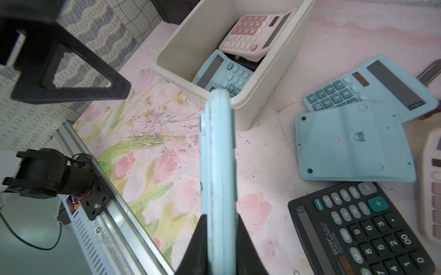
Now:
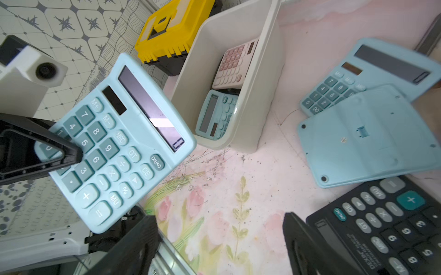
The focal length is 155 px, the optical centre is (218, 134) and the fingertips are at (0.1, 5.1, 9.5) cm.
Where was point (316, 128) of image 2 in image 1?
[315, 123]
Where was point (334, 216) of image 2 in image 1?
[314, 205]
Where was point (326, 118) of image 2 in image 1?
[328, 116]
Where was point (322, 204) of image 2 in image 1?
[301, 194]
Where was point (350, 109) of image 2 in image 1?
[354, 114]
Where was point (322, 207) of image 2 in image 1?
[302, 196]
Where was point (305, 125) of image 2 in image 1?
[306, 118]
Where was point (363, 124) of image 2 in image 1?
[362, 130]
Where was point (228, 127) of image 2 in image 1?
[241, 94]
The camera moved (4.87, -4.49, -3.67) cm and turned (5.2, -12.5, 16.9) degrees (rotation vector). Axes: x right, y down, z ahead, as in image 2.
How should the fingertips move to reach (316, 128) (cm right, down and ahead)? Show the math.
Match in image 1: (315, 123)
Lens distortion: small
With the camera's turn undone = (315, 123) rotated by (-5.2, 12.5, -16.9) degrees = (361, 98)
Shift in x = 361 - 316 = 45 px
Pixels from centre = 361 - 218 = 143 px
Depth = (focal length * move right - pixels from centre * move ahead) / shift = (155 * 4.87 - 143 * (-3.67)) / 45 = (754.85 - (-524.81)) / 45 = 1279.66 / 45 = 28.4 cm
Right of the camera = (x - centre x) * depth / focal length = (316 - 218) * 28.4 / 155 = 18.0 cm
Down from the camera = (y - centre y) * depth / focal length = (128 - 134) * 28.4 / 155 = -1.1 cm
From the fingertips = (right, down, depth) - fingertips = (18.0, -1.1, 28.4) - (0.1, 5.1, 9.5) = (17.9, -6.2, 18.9) cm
If I closed now, would that point be between the fingertips? no
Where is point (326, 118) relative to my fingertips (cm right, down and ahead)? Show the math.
Match in image 1: (328, 116)
Lens distortion: small
With the camera's turn undone = (328, 116) rotated by (-5.2, 12.5, -16.9) degrees = (375, 85)
Shift in x = 375 - 326 = 49 px
Pixels from centre = 375 - 218 = 157 px
Depth = (focal length * move right - pixels from centre * move ahead) / shift = (155 * 4.87 - 157 * (-3.67)) / 49 = (754.85 - (-576.19)) / 49 = 1331.04 / 49 = 27.2 cm
Right of the camera ~ 19.2 cm
Down from the camera ~ -2.6 cm
From the fingertips = (right, down, depth) - fingertips = (19.2, -2.6, 27.2) - (0.1, 5.1, 9.5) = (19.1, -7.7, 17.7) cm
If I closed now, would that point be between the fingertips? no
